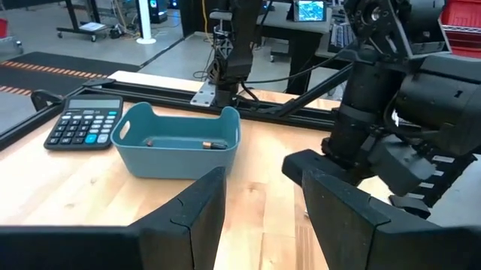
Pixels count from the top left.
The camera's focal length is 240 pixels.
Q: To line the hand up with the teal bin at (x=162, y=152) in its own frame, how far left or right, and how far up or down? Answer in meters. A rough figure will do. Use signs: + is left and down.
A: (0.13, 0.09)
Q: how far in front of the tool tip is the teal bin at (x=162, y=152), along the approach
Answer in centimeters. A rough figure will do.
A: 24
